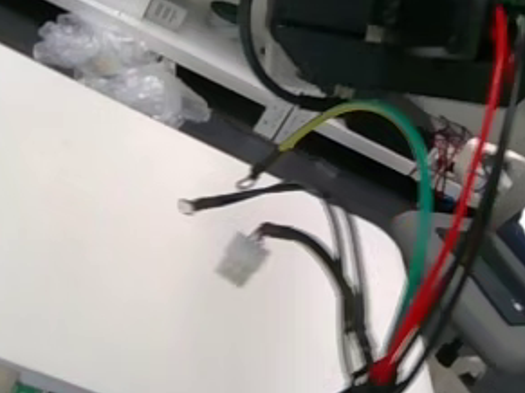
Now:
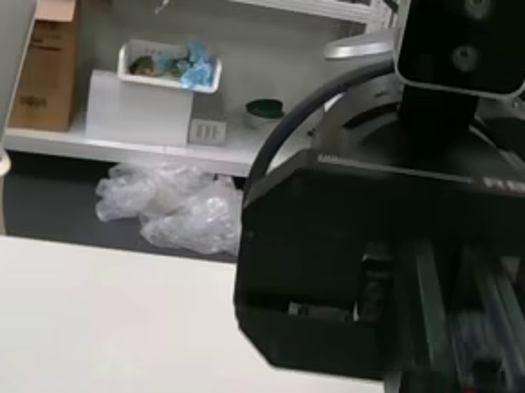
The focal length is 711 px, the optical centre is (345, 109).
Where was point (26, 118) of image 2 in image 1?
out of view
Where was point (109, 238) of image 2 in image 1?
hidden
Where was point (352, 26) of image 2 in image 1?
out of view
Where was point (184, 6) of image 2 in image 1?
out of view
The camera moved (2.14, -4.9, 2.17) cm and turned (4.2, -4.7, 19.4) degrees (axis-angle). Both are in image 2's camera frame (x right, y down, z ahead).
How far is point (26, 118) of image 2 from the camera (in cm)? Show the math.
In image 1: out of view, so can't triangulate
Depth by eye ≈ 252.5 cm
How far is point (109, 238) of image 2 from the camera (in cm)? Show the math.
In image 1: hidden, so can't triangulate
Depth by eye ≈ 235.3 cm
